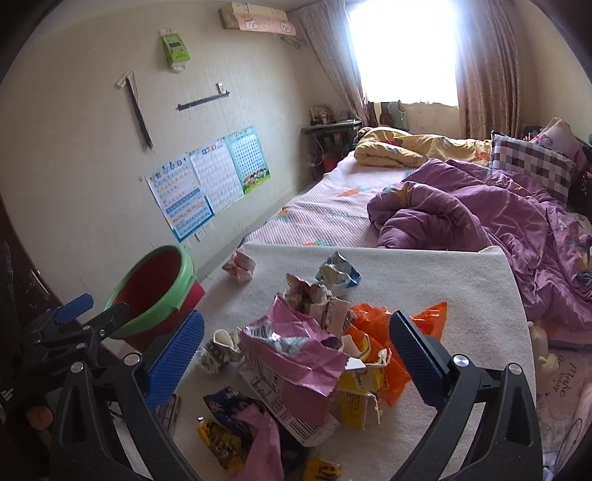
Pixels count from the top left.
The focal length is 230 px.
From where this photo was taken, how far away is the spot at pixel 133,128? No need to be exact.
That's 107 centimetres.
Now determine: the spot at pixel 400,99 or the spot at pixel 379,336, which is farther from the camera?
The spot at pixel 400,99 is more distant.
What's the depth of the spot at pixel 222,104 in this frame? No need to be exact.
It's about 161 centimetres away.
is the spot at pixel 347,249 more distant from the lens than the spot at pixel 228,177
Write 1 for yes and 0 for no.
0
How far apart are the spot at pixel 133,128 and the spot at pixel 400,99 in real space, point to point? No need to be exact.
I get 265 centimetres.
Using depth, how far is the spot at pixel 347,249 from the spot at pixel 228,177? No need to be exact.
About 173 centimetres, straight-line.
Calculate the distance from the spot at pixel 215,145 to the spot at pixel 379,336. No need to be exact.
It's about 191 centimetres.
